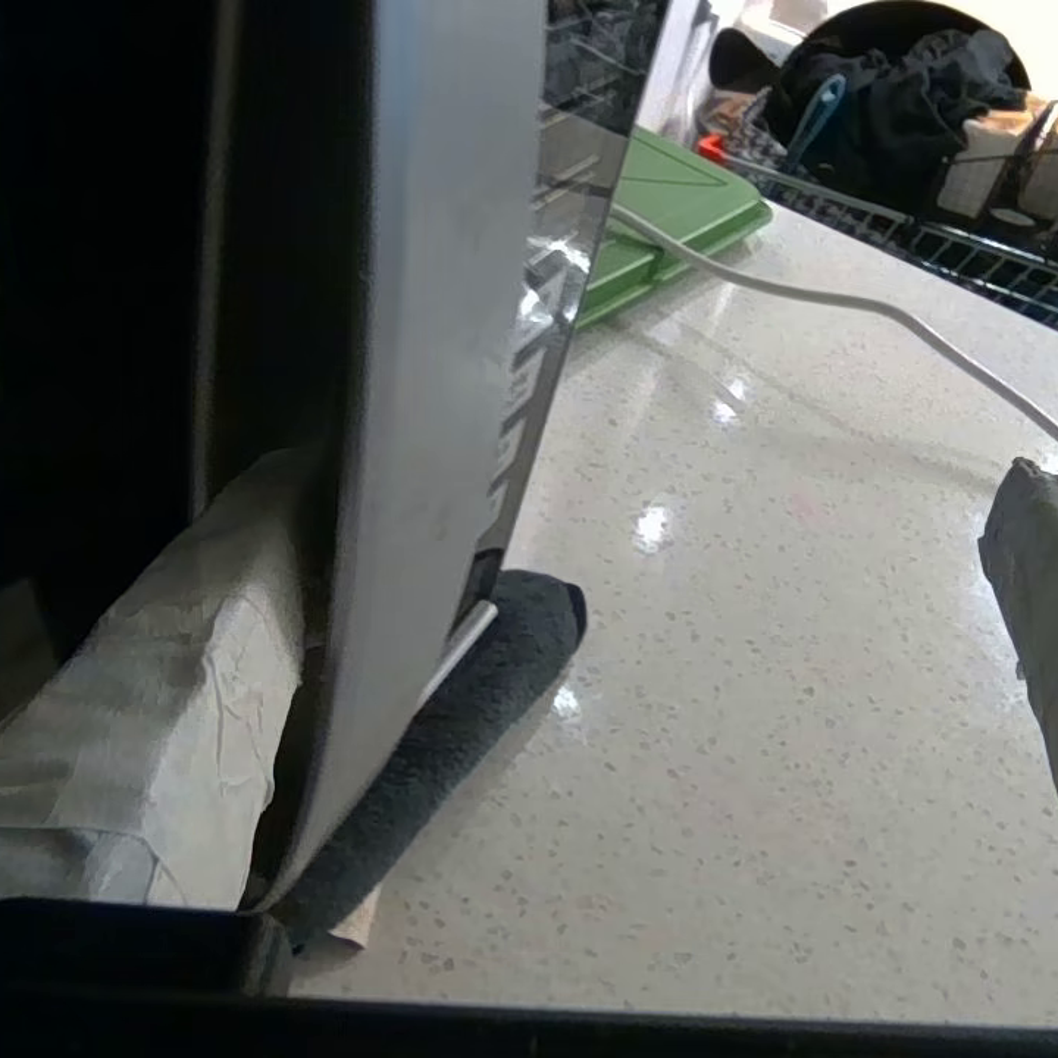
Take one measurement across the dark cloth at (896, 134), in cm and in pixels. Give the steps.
Actual size: about 18.2 cm
Edges: (890, 59), (903, 207)
Apparent size = sqrt((903 - 890)^2 + (207 - 59)^2) = 149 px
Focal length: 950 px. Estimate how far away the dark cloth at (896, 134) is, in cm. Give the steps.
Depth = focal length * actual size / apparent size = 950 * 18.2 / 149 = 116.0 cm
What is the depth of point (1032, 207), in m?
1.086
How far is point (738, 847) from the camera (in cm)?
29.3
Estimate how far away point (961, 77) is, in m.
1.104
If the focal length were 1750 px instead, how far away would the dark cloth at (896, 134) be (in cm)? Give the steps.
Depth = focal length * actual size / apparent size = 1750 * 18.2 / 149 = 213.8 cm
